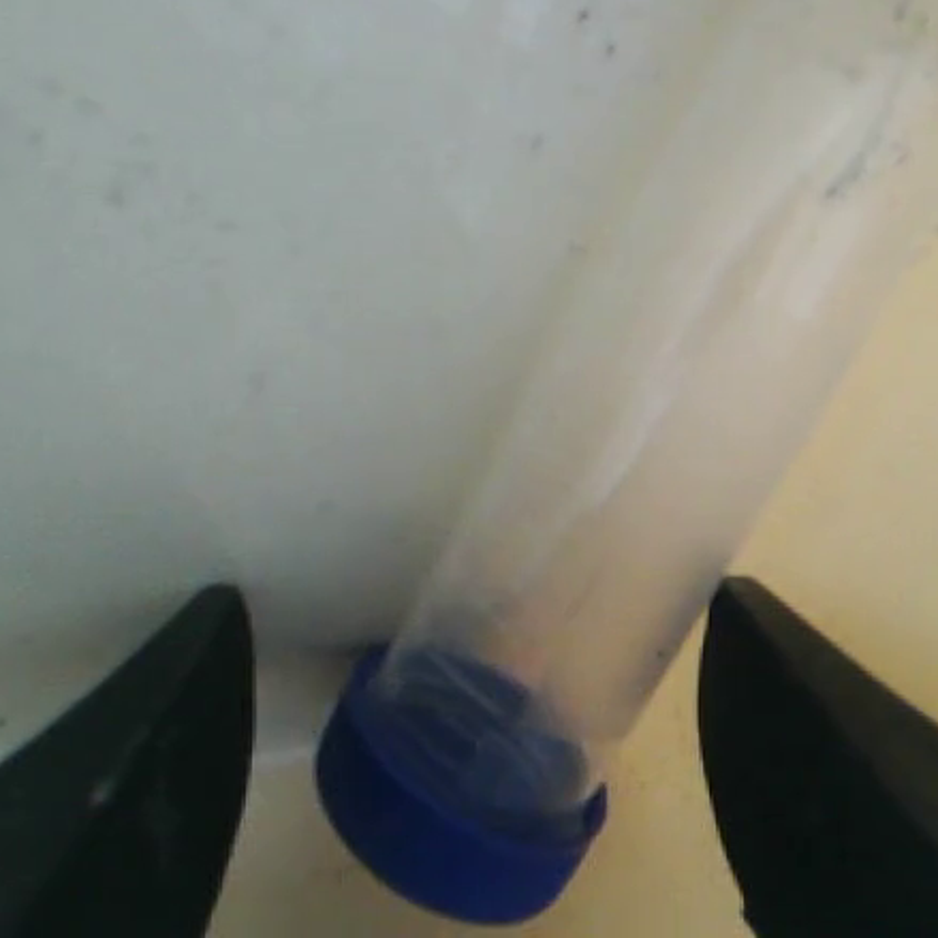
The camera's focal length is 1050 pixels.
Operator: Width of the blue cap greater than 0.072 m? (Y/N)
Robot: N.
